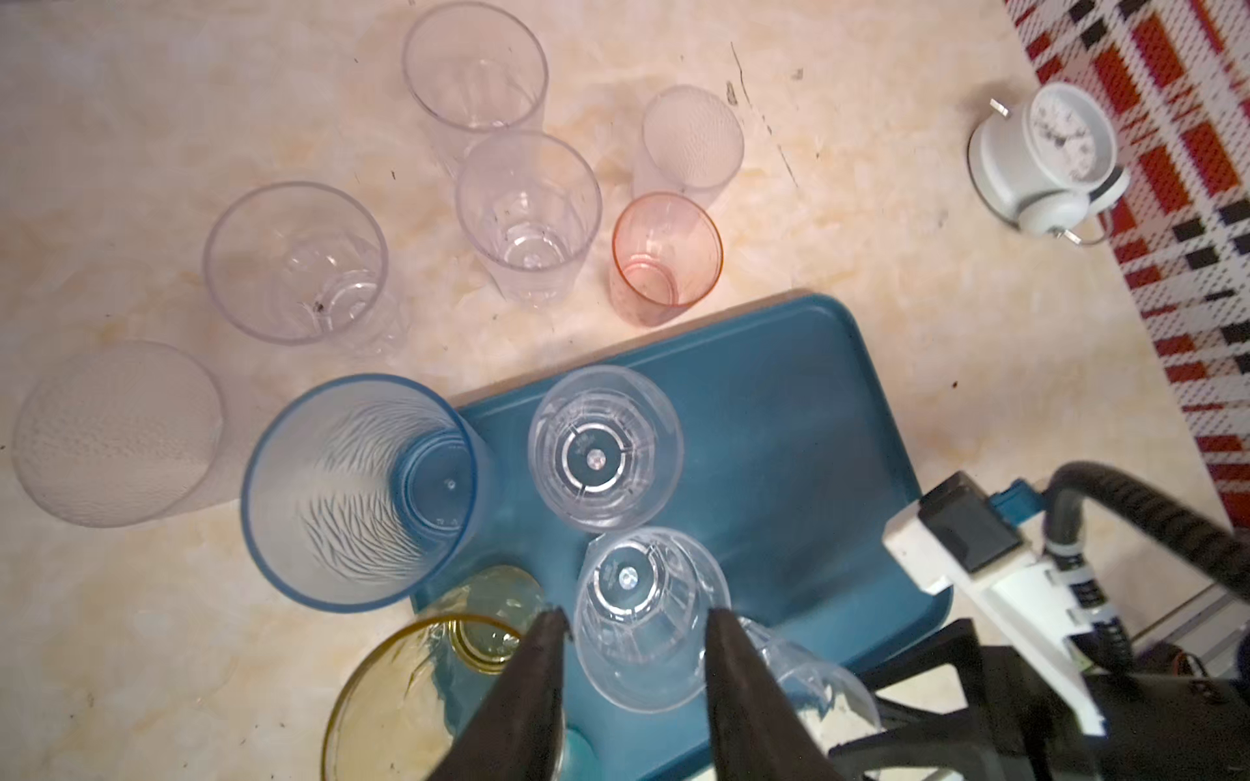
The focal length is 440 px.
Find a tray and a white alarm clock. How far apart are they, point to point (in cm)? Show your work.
Tray: pixel (796, 483), depth: about 35.6 cm
White alarm clock: pixel (1048, 177), depth: about 40.6 cm
Gap across the image: about 35.9 cm
Depth gap = 40.6 - 35.6 = 5.0 cm
Distance = sqrt(gap across the image^2 + depth gap^2) = sqrt(35.9^2 + 5.0^2) = 36.2 cm
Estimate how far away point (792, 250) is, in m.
0.40
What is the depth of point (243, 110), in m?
0.32
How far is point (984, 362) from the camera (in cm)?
42.0
